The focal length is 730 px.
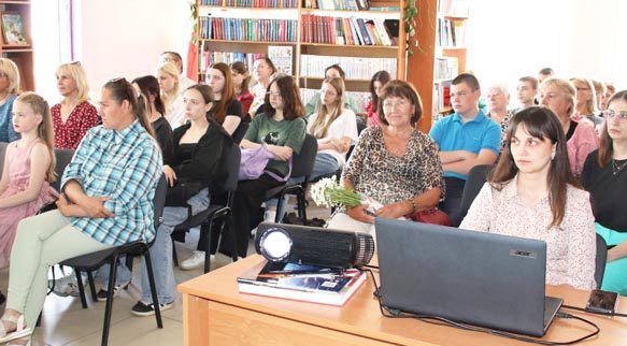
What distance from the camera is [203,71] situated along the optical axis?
8.49 meters

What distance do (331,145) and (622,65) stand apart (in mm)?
4616

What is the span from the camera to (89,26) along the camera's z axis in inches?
310

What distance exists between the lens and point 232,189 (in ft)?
14.6

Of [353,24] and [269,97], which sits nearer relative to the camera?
[269,97]

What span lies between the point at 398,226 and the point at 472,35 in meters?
8.04

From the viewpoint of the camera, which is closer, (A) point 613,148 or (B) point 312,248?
(B) point 312,248

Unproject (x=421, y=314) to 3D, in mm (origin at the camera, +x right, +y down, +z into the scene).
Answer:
(277, 364, 1898)

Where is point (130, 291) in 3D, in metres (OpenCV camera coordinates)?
(-1.02, 0.66, 4.08)

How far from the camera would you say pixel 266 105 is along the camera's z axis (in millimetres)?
5311

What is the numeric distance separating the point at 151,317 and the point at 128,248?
1.95 feet

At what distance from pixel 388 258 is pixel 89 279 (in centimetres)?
263

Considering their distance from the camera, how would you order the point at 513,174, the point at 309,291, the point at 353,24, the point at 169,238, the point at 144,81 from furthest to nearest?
1. the point at 353,24
2. the point at 144,81
3. the point at 169,238
4. the point at 513,174
5. the point at 309,291

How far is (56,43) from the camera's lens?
7.79 m

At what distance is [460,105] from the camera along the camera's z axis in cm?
435

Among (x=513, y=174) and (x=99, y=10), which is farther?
(x=99, y=10)

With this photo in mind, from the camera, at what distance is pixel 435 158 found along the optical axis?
378 cm

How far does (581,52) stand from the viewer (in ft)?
28.6

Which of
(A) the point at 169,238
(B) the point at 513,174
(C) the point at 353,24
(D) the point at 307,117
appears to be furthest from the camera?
(C) the point at 353,24

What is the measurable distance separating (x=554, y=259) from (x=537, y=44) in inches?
280

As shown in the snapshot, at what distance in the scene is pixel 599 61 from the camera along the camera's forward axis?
866 centimetres

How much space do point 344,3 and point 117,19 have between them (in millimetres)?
2587

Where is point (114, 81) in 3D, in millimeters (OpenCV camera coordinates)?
(-982, -454, 3573)
